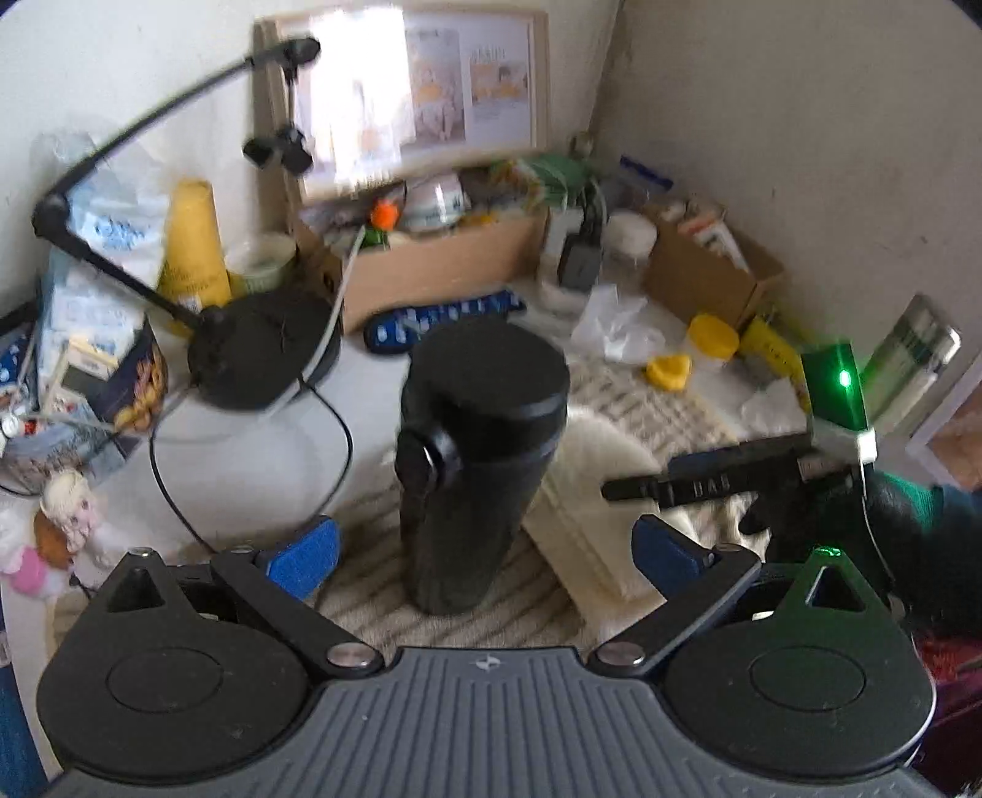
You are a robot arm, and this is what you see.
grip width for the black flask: 5 centimetres
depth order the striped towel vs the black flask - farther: the striped towel
